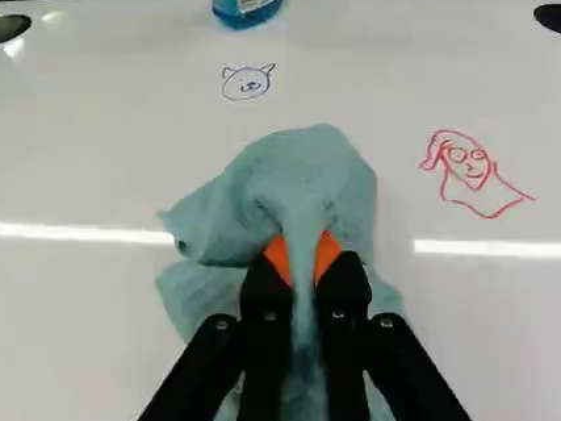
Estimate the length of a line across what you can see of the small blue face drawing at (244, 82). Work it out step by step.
Physical size ~ 5.7 cm
Edges: (222, 84), (270, 81)
Size in pixels = sqrt((270 - 222)**2 + (84 - 81)**2) = 48 px
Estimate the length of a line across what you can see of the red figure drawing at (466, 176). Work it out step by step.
Physical size ~ 9.4 cm
Edges: (428, 139), (503, 213)
Size in pixels = sqrt((503 - 428)**2 + (213 - 139)**2) = 105 px
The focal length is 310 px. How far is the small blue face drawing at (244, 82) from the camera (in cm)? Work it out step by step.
Distance from the camera = focal length * physical size / size in pixels = 310 * 5.7 / 48 = 36.8 cm
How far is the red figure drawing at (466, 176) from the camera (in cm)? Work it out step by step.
Distance from the camera = focal length * physical size / size in pixels = 310 * 9.4 / 105 = 27.8 cm
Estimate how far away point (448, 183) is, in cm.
27.9
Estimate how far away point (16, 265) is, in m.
0.243
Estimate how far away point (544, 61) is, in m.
0.379
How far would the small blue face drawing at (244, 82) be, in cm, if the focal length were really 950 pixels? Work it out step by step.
Distance from the camera = focal length * physical size / size in pixels = 950 * 5.7 / 48 = 112.8 cm
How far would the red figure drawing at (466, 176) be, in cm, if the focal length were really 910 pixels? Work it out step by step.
Distance from the camera = focal length * physical size / size in pixels = 910 * 9.4 / 105 = 81.5 cm
